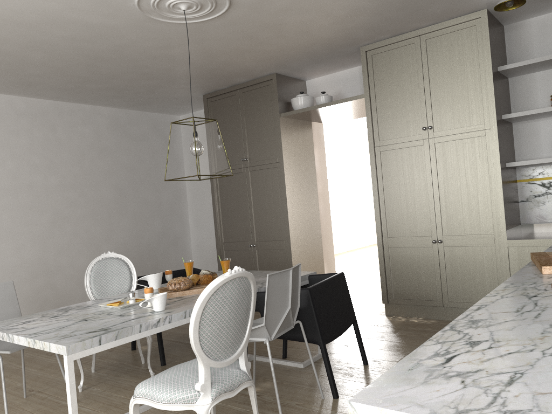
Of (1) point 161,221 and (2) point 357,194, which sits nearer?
(1) point 161,221

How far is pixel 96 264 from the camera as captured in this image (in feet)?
11.2

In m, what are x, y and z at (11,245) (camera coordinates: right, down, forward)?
(-2.58, 0.37, 4.65)

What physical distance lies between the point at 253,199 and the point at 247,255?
0.62 m

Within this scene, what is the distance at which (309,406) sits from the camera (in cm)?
248

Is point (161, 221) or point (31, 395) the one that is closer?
point (31, 395)

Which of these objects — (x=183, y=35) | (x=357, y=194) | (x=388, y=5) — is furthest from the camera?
(x=357, y=194)

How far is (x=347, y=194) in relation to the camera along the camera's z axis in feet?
33.8

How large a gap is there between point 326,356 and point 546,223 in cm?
240

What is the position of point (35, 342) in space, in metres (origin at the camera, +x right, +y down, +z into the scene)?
(-1.01, 0.57, 2.00)

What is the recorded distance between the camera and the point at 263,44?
390 centimetres

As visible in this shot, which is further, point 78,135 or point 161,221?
point 161,221

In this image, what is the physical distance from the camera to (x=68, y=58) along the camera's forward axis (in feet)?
12.6

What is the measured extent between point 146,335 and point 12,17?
223 cm

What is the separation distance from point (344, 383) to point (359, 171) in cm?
799

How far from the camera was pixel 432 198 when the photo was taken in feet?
12.8

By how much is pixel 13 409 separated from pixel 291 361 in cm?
168

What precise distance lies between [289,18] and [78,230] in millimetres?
3295

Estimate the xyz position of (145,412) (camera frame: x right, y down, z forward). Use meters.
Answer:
(-0.71, 1.11, 2.59)

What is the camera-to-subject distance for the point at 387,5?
10.9 feet

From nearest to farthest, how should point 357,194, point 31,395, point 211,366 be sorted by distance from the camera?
point 211,366 → point 31,395 → point 357,194

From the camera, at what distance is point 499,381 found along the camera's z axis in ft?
2.65

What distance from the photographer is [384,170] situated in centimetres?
415
